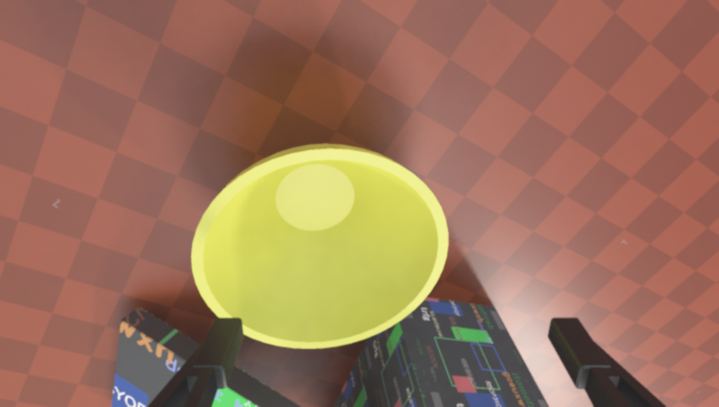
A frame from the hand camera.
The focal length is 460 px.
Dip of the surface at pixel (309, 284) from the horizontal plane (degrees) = 58
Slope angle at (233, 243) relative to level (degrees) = 59
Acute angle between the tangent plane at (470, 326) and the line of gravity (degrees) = 0
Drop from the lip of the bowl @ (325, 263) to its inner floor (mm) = 40
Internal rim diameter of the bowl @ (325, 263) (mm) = 79
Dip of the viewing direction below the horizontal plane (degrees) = 55
